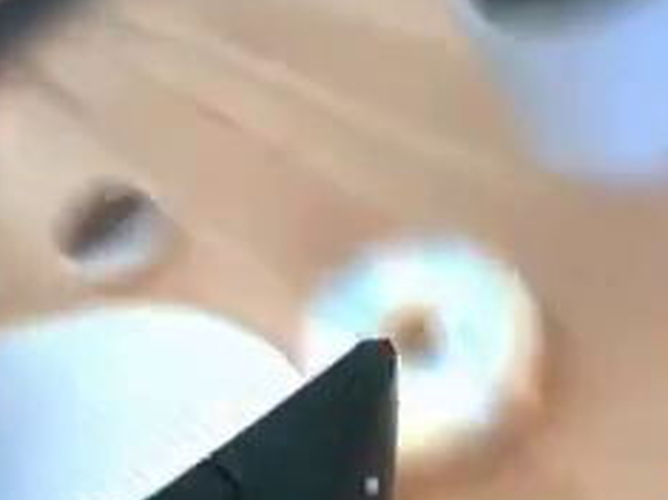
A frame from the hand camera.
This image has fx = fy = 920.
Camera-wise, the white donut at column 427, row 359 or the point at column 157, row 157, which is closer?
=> white donut at column 427, row 359
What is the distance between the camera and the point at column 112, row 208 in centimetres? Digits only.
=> 48.4
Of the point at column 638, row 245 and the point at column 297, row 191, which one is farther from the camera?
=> point at column 297, row 191
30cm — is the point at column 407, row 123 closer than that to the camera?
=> no
